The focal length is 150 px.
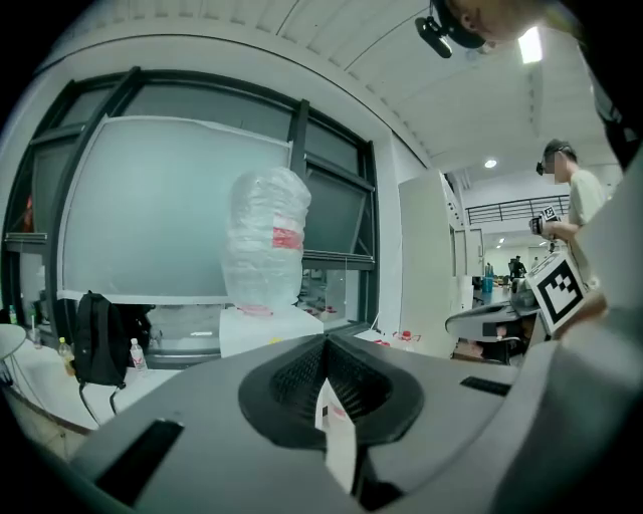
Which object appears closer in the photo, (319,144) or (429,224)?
(429,224)

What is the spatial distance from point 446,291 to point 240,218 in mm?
1328

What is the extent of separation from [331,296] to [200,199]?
1.253 metres

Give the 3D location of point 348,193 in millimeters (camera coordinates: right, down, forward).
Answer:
(254, -665, 1483)

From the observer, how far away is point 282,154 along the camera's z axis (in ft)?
3.491

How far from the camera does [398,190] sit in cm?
132.5

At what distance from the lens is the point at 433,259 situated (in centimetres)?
104.6

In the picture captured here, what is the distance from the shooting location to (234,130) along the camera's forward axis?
835 millimetres

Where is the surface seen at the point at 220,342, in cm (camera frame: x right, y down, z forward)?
(-24.5, 20.3, 29.4)

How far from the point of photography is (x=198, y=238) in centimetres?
75.4

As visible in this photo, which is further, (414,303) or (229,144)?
(414,303)

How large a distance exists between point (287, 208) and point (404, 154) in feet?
6.398

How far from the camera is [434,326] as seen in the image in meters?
0.976

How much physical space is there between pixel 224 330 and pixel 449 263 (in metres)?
1.349

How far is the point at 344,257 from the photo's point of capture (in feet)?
4.173

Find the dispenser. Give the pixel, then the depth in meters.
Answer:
[263, 327], 0.373 meters

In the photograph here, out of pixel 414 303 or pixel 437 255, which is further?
pixel 414 303

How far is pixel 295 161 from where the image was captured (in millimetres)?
1039
